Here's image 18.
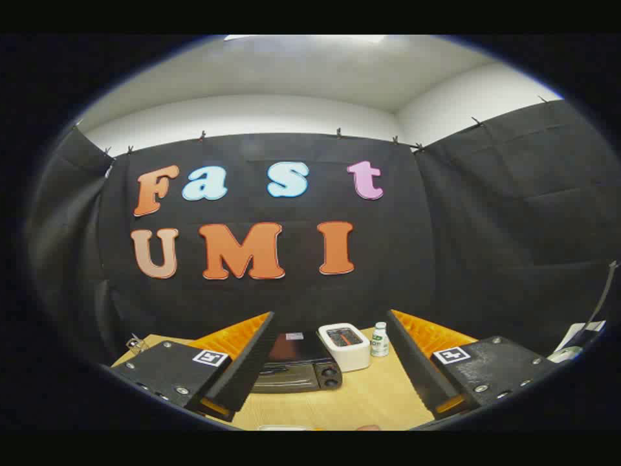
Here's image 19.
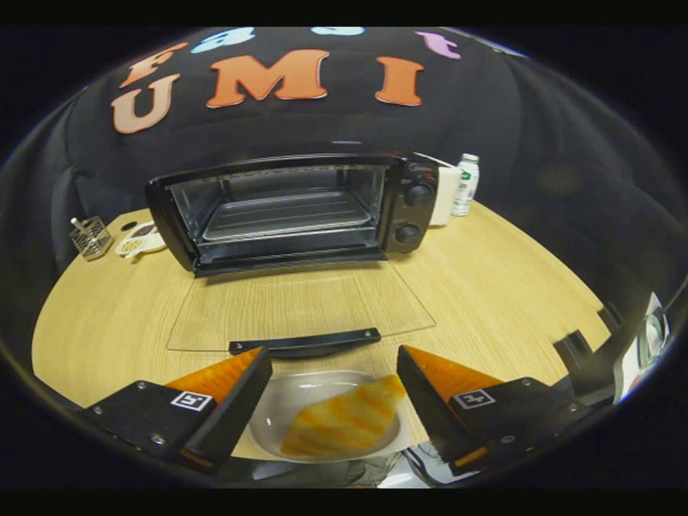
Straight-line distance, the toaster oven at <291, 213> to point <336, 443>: 13.7 inches.
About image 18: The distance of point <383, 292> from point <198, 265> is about 34.1 inches.
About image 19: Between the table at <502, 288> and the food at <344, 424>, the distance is 12.4 inches.
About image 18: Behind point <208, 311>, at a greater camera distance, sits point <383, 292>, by 5.9 inches.
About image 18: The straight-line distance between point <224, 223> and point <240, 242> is 4.5 inches.
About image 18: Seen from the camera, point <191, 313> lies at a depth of 31.0 inches.
